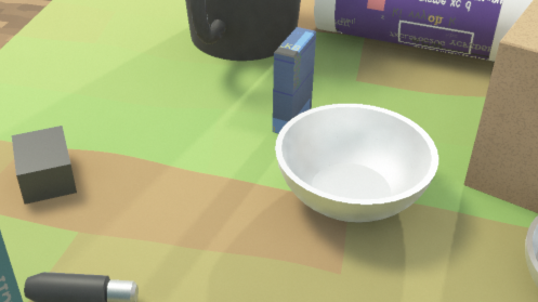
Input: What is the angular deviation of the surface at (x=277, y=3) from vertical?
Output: 3 deg
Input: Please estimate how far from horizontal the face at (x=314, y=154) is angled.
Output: 47 deg
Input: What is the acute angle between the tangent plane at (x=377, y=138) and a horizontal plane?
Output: 59 deg
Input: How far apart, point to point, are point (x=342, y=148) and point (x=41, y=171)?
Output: 167mm
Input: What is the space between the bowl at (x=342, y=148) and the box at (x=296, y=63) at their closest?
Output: 16mm
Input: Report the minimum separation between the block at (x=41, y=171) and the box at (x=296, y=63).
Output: 121mm
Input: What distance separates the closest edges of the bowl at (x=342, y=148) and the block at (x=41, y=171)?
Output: 109mm
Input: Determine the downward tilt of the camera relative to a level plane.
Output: 39 deg
